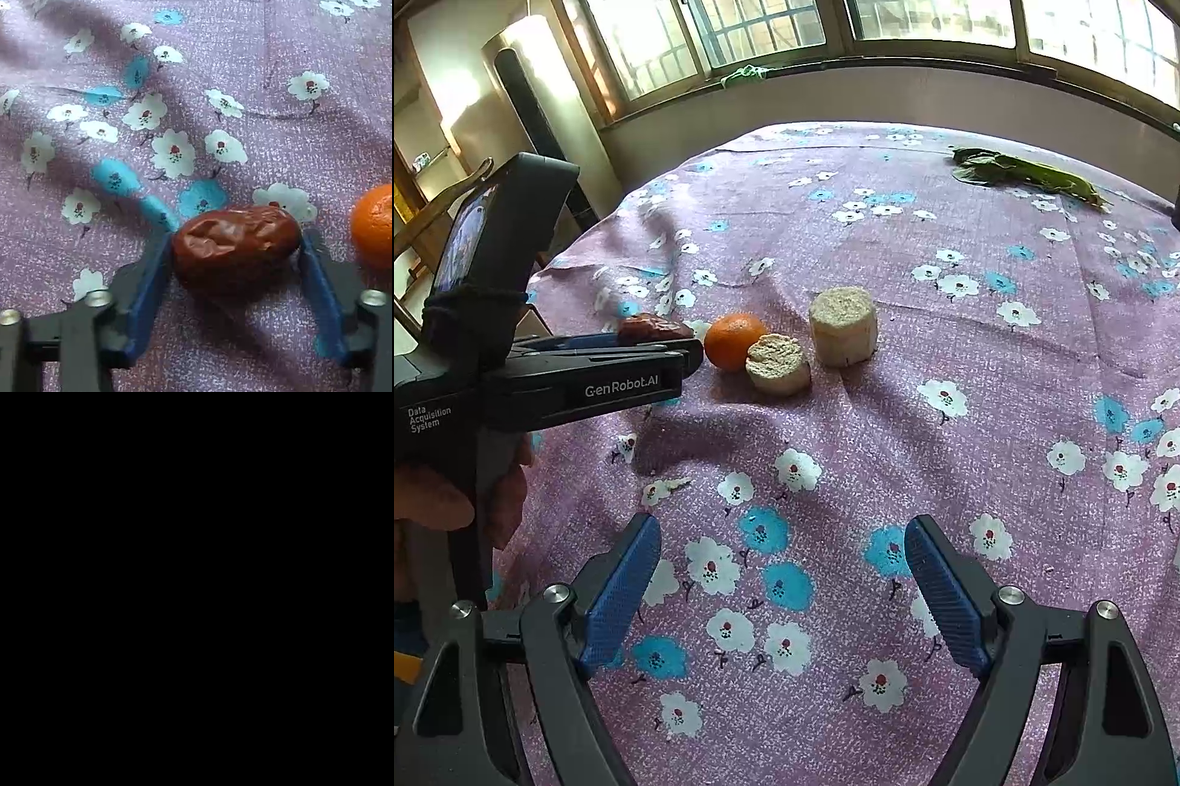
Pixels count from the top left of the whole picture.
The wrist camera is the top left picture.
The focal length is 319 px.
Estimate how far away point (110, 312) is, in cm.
7.1
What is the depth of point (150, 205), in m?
0.126
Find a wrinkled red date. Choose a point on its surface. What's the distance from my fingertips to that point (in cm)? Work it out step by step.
Where the fingertips would meet: pixel (236, 236), depth: about 13.1 cm
Wrinkled red date: pixel (236, 244), depth: about 9.9 cm
Ahead = object depth - fingertip depth = 9.9 - 13.1 = -3.2 cm
Right of the fingertips: about 0.0 cm
Down from the fingertips: about -0.6 cm
Straight-line distance = sqrt(ahead^2 + right^2 + down^2) = sqrt((-3.2)^2 + 0.0^2 + (-0.6)^2) = 3.3 cm
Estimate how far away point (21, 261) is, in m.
0.120
